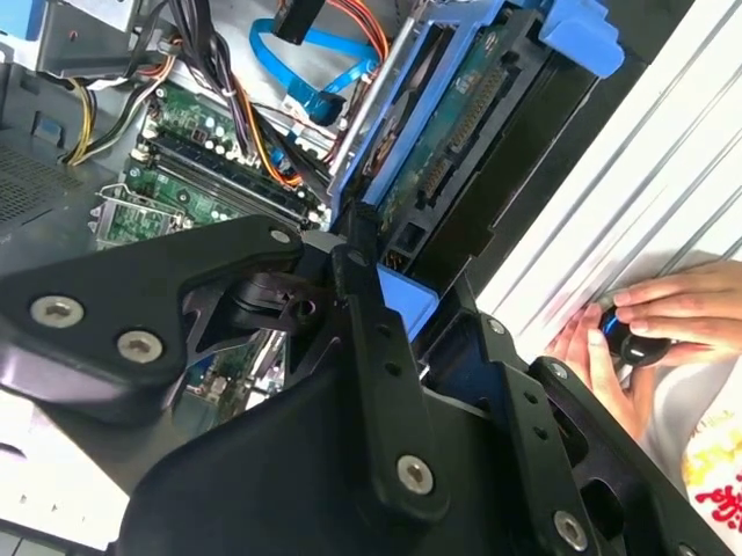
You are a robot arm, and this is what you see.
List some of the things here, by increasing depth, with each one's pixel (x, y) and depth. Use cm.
1. green motherboard: [188, 168]; 37.5 cm
2. green motherboard: [219, 388]; 45.3 cm

